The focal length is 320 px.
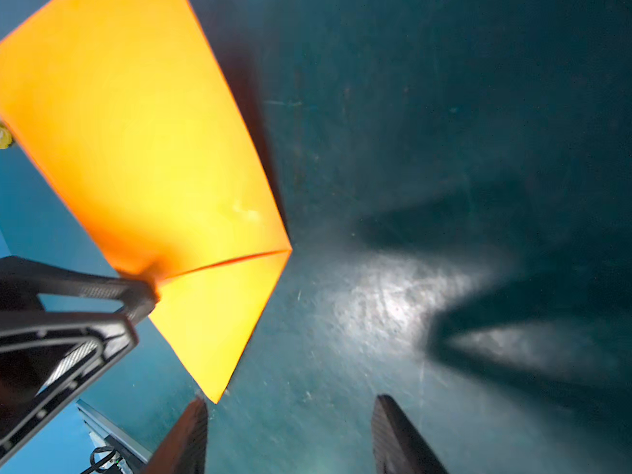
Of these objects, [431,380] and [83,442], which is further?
[83,442]

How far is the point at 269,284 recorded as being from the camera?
0.447 ft

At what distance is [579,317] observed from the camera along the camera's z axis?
80 millimetres

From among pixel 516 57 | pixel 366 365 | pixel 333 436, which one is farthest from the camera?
pixel 333 436

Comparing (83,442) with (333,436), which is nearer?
(333,436)

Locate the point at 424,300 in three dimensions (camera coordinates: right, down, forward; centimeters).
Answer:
(3.1, 1.7, 10.0)

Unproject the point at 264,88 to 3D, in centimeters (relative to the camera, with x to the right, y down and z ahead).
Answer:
(-1.7, -4.6, 10.6)

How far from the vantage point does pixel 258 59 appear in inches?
4.06

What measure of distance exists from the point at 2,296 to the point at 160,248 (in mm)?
71

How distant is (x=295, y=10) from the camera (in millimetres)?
93

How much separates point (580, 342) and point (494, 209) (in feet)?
0.112

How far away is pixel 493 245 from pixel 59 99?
0.151 metres

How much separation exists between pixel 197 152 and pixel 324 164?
50 mm

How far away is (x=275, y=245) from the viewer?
127 mm

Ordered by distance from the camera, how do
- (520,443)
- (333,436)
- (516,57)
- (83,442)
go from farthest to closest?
(83,442)
(333,436)
(520,443)
(516,57)

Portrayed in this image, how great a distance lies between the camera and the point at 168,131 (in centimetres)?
11.5

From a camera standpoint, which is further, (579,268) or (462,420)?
(462,420)

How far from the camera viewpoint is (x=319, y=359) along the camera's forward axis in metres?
0.135

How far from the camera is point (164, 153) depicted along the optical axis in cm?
11.9

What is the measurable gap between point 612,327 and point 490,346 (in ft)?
0.082

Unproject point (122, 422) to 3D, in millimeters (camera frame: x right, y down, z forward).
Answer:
(-267, 239, 419)

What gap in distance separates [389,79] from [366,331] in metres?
0.076

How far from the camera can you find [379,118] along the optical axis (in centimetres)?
9.0
